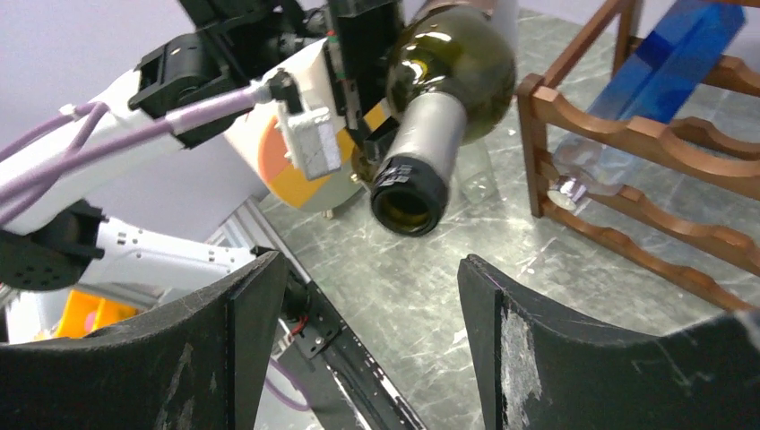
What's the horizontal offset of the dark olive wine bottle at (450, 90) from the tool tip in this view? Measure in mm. Right: 36 millimeters
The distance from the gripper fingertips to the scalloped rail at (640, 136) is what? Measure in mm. Roughly 296 millimeters
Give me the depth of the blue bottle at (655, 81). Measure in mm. Roughly 413 millimeters
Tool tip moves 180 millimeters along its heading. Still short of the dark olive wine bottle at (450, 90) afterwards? Nope
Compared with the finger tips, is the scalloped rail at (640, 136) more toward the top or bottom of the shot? Top
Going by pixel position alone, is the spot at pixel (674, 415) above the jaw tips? Nope
